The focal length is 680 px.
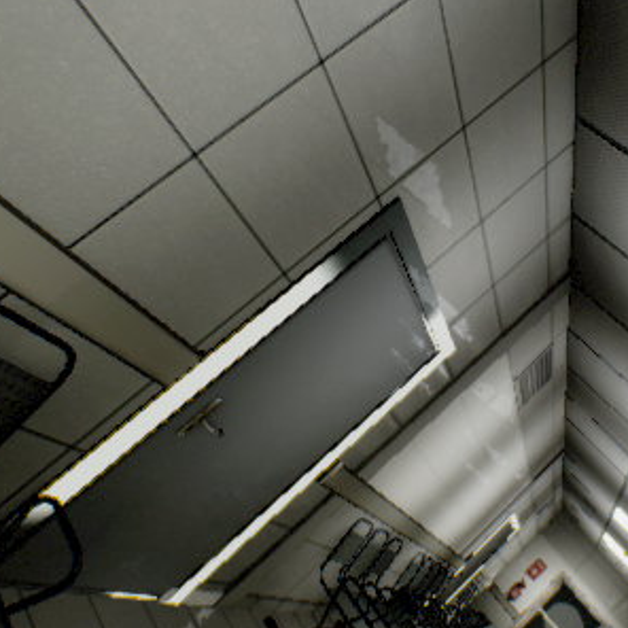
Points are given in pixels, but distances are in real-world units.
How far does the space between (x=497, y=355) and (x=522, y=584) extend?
1180cm

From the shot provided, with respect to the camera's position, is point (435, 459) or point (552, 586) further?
point (552, 586)

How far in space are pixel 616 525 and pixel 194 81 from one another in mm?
11141

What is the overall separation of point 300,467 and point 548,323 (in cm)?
249

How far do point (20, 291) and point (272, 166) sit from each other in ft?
2.71

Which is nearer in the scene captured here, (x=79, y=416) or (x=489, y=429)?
(x=79, y=416)

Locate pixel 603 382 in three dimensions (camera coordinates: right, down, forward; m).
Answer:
(2.69, 0.62, 6.16)

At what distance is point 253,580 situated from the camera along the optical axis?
197 inches

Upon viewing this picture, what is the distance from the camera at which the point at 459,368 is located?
4.84 metres

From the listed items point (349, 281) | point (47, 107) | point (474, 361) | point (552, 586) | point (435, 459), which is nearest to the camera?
point (47, 107)

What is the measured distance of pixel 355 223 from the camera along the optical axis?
2.81 meters

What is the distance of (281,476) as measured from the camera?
13.6 ft

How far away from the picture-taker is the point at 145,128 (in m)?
1.89

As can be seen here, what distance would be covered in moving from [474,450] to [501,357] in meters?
1.72

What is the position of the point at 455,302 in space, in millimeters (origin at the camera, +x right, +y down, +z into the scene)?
(851, -83, 4007)

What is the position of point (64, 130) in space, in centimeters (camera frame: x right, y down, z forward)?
(-62, -47, 176)

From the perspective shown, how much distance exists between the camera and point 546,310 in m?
5.11

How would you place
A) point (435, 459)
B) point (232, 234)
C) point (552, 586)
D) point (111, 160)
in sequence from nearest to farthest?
point (111, 160) < point (232, 234) < point (435, 459) < point (552, 586)

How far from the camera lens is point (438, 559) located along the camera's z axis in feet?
30.5

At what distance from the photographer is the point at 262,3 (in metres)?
1.79

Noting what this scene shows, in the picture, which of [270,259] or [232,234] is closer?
[232,234]

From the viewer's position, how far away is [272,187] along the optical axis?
2360 mm

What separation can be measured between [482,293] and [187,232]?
240 centimetres
